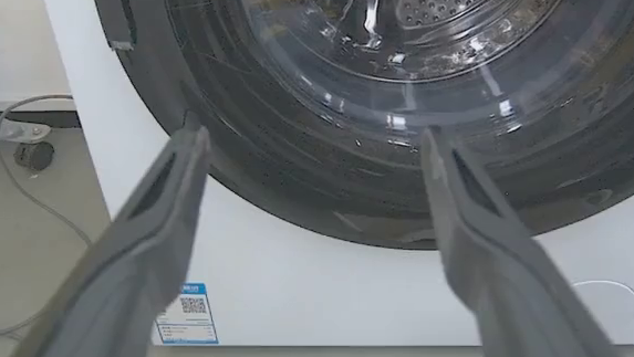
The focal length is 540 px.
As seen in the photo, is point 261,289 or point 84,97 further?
point 261,289

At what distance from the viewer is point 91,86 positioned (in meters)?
0.44

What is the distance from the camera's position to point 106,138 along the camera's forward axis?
0.48m

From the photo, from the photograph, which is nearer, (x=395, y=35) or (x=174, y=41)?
(x=174, y=41)

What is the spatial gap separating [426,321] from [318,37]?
34.9cm

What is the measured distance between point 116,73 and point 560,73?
0.37 metres

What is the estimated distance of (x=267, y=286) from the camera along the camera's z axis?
0.59 meters

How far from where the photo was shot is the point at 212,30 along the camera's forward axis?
0.40 metres

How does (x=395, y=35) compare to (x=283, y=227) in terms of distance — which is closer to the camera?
(x=395, y=35)

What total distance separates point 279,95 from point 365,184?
10.5 centimetres

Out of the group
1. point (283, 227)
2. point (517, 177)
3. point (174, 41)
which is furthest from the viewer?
point (283, 227)

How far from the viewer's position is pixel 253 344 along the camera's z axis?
2.180 ft

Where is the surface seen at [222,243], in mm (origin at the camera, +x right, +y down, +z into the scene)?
(-95, 65, 555)

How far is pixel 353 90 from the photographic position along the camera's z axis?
476mm

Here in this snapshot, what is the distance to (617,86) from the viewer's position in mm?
401

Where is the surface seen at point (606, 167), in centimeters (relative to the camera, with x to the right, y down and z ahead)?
(23.2, -0.8, 42.8)

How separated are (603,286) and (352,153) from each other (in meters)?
0.32

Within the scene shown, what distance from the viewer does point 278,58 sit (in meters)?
0.45

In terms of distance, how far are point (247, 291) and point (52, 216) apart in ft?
1.61

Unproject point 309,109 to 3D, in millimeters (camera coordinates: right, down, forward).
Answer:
(-8, -59, 458)

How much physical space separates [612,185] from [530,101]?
9.4 centimetres

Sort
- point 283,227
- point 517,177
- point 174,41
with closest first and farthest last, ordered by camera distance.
point 174,41
point 517,177
point 283,227

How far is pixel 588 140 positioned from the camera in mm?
424
